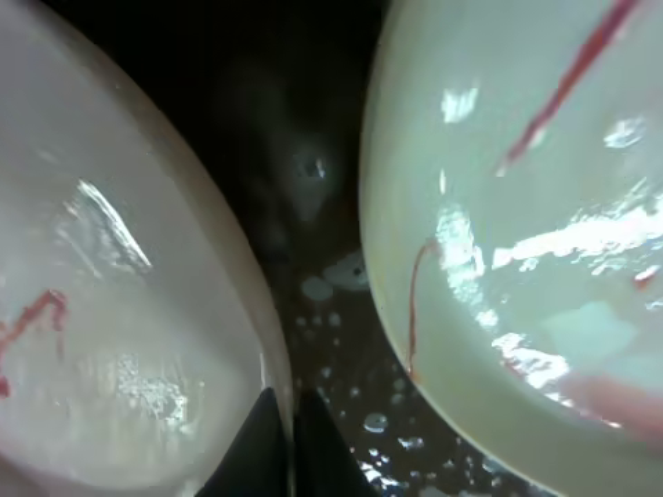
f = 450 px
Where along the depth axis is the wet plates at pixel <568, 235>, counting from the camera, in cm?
Depth: 10.1 cm.
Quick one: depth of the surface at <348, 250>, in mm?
Depth: 113 mm.
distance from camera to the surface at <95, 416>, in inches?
Around 4.6 in.
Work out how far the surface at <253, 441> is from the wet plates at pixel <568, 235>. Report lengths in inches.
Best guess: 3.0 in.
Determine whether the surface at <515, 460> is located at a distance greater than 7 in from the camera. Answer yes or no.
no
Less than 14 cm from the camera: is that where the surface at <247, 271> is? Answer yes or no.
yes
